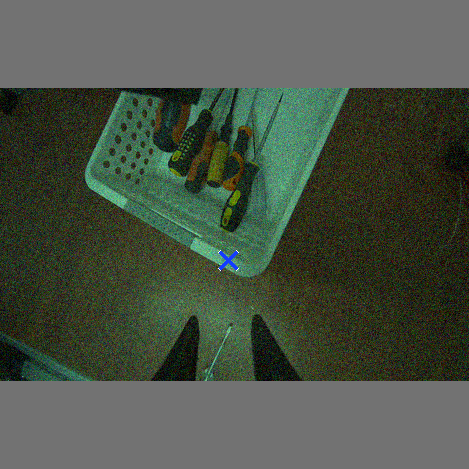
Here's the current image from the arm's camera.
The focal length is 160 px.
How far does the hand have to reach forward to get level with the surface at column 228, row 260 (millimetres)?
47
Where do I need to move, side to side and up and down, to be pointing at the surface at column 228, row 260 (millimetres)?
right: 4 / up: 7
